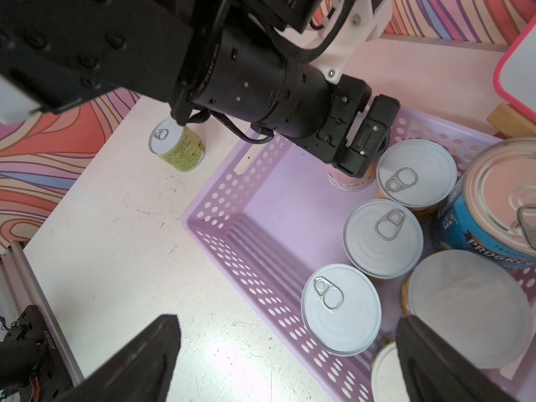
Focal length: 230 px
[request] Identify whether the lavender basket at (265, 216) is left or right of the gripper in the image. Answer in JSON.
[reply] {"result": "left"}
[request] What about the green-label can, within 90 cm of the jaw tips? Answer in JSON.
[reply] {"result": true}
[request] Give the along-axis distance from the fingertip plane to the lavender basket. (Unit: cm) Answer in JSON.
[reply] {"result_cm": 23.9}
